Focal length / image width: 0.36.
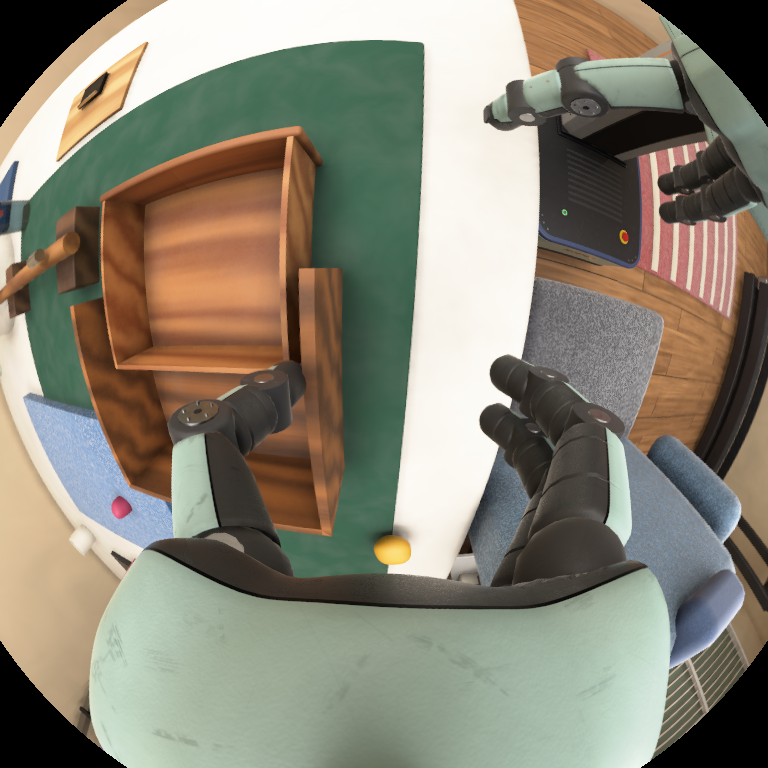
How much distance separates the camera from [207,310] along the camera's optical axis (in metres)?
0.212

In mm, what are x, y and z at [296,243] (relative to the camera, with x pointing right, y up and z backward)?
(-58, 93, -161)

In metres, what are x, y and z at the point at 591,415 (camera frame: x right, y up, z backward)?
(0.073, -0.011, -0.079)

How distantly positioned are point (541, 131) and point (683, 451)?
0.934 metres

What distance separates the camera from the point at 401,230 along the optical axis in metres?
0.197

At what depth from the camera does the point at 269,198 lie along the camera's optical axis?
17.6cm

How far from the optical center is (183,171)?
126 millimetres

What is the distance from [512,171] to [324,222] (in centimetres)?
17.2

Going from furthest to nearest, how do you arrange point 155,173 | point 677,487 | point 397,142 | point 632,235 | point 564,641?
1. point 632,235
2. point 677,487
3. point 397,142
4. point 155,173
5. point 564,641

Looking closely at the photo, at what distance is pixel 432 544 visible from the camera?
14.25 inches

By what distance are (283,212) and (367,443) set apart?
0.716 feet

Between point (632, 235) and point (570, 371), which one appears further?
point (632, 235)

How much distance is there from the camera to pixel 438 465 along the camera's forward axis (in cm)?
29.8

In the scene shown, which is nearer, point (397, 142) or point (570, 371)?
point (397, 142)

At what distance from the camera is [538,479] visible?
10.1 centimetres

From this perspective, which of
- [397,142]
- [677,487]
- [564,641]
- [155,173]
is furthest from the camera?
[677,487]

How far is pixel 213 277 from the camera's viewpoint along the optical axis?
200 mm

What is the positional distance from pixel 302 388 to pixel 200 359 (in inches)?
4.52

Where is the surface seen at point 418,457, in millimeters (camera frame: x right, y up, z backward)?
(37, -80, -293)

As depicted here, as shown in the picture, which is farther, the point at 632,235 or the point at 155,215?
the point at 632,235

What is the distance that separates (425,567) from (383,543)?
149 mm

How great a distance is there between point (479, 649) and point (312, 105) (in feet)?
0.994

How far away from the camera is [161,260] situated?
0.623 feet
